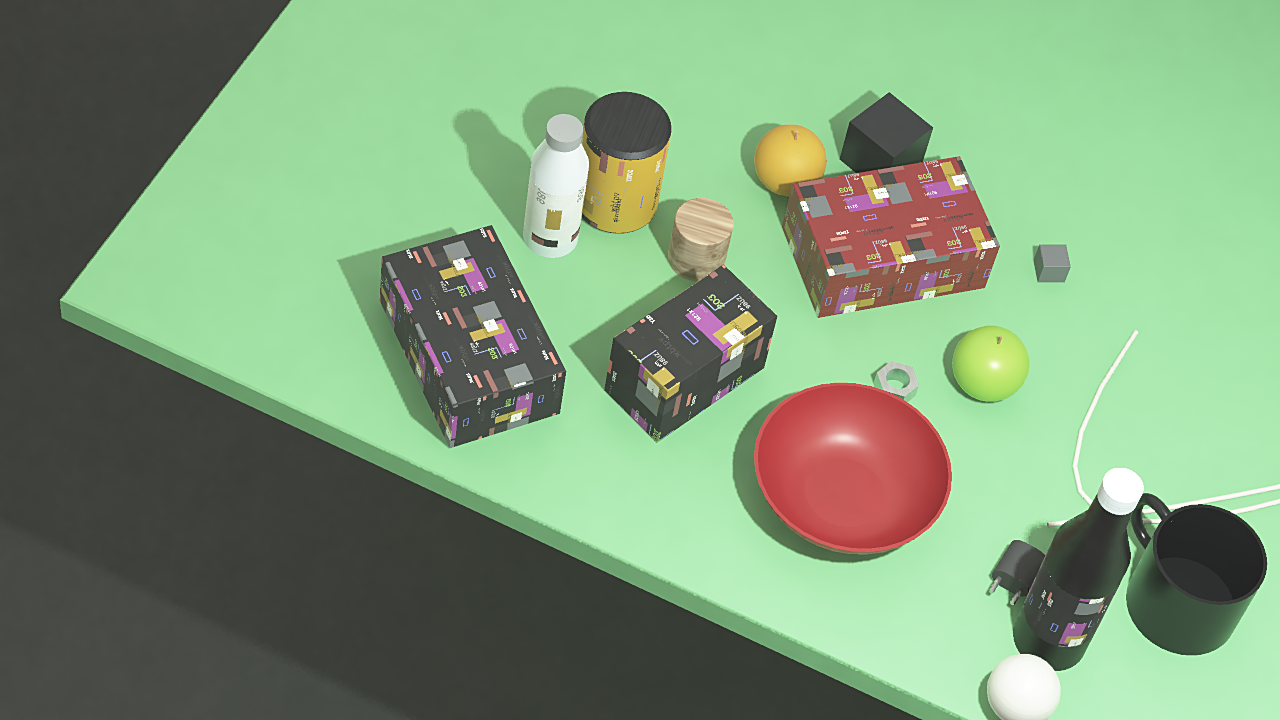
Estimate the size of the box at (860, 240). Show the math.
Real size ≈ 17.0 cm
Edge pixels: (792, 253), (987, 218)
Size in the image = √((987 - 792)² + (253 - 218)²) = 198 px
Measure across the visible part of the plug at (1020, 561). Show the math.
Real size ≈ 4.1 cm
Edge pixels: (1006, 589), (1030, 545)
Size in the image = √((1030 - 1006)² + (589 - 545)²) = 50 px
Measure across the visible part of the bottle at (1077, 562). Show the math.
Real size ≈ 5.8 cm
Edge pixels: (1049, 548), (1119, 583)
Size in the image = √((1119 - 1049)² + (583 - 548)²) = 78 px
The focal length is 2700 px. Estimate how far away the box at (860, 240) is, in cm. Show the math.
Distance = focal length · real size / size in the image = 2700 · 17.0 / 198 = 231.8 cm
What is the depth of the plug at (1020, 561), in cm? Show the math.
Distance = focal length · real size / size in the image = 2700 · 4.1 / 50 = 221.4 cm
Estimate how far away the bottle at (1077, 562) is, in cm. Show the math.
Distance = focal length · real size / size in the image = 2700 · 5.8 / 78 = 200.8 cm
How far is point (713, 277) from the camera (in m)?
2.226
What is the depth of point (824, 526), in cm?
218.7
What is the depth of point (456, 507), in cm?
291.7
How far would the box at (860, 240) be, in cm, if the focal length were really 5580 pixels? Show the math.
Distance = focal length · real size / size in the image = 5580 · 17.0 / 198 = 479.1 cm
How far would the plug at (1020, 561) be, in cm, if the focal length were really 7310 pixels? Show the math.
Distance = focal length · real size / size in the image = 7310 · 4.1 / 50 = 599.4 cm
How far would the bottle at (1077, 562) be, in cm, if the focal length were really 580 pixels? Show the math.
Distance = focal length · real size / size in the image = 580 · 5.8 / 78 = 43.1 cm
